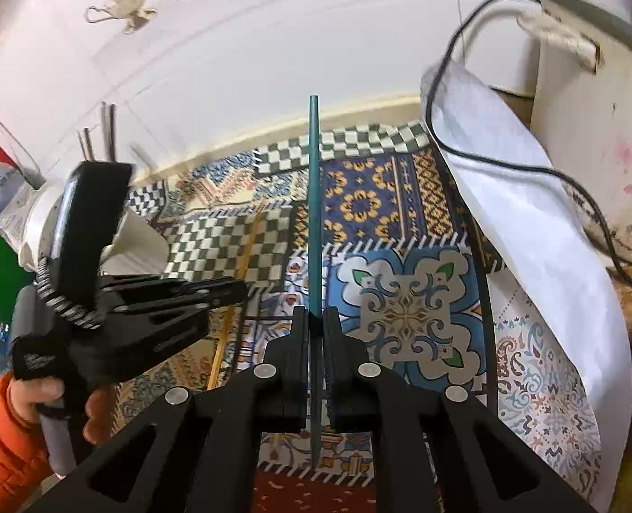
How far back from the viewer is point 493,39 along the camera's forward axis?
19.4 cm

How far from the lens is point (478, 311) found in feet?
0.644

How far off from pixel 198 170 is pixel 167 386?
300mm

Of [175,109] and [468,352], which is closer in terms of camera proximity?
[468,352]

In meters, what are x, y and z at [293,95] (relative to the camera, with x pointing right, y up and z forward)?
(-0.027, 0.196, 0.301)

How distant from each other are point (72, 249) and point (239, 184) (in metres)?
0.295

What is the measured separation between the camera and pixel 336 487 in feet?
0.527

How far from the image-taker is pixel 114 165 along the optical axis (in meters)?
0.089

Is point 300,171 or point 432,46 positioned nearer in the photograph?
point 432,46

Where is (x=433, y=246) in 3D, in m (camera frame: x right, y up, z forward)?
(0.105, 0.009, 0.237)

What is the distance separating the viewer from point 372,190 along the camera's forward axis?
288 mm

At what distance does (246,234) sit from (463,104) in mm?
271

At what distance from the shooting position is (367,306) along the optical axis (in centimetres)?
22.7

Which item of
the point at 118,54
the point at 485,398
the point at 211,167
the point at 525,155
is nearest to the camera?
the point at 485,398

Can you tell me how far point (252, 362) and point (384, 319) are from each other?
121mm

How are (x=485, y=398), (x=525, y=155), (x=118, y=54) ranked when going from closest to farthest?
(x=485, y=398) → (x=525, y=155) → (x=118, y=54)

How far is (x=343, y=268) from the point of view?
0.253m

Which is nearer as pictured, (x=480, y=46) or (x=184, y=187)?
(x=480, y=46)

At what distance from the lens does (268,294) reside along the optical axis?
0.864 ft

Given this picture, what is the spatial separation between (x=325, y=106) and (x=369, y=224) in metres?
0.166

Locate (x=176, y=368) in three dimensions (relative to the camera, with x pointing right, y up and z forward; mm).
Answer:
(-146, -120, 253)

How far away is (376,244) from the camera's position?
254mm

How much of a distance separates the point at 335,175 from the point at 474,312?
0.686 feet
